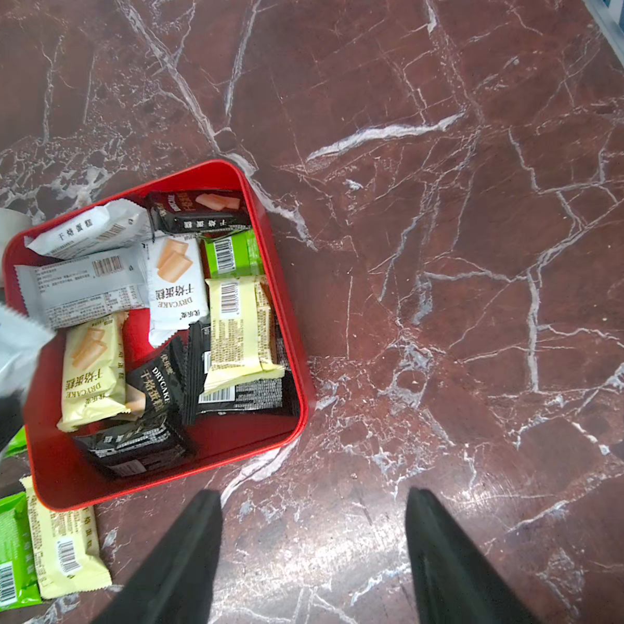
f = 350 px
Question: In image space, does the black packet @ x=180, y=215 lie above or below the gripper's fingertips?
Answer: above

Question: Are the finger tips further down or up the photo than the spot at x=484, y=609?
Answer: up

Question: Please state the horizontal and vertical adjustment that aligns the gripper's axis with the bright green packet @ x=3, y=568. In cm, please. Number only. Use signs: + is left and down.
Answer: 23.9, 20.2

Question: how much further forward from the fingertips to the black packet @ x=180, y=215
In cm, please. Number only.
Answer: 17.0

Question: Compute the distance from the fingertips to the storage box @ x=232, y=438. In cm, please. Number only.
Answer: 18.9

